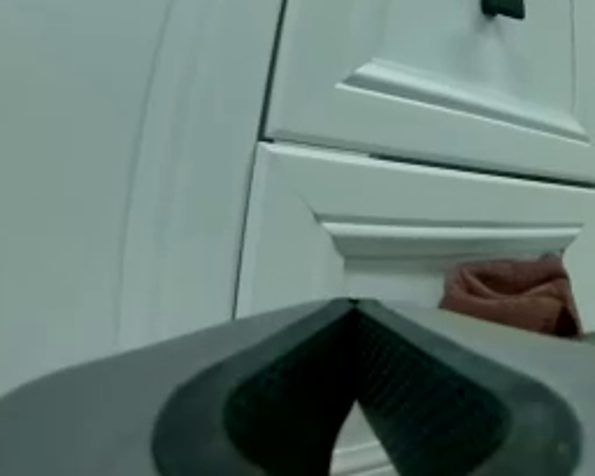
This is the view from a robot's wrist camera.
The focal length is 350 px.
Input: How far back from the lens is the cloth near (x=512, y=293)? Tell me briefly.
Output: Depth: 16.6 centimeters.
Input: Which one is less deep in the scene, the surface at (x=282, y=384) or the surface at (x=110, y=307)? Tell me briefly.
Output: The surface at (x=282, y=384) is closest.
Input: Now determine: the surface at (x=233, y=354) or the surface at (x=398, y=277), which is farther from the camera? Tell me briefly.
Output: The surface at (x=398, y=277) is the more distant one.
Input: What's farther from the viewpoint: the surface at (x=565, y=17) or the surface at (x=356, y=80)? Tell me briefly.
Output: the surface at (x=565, y=17)
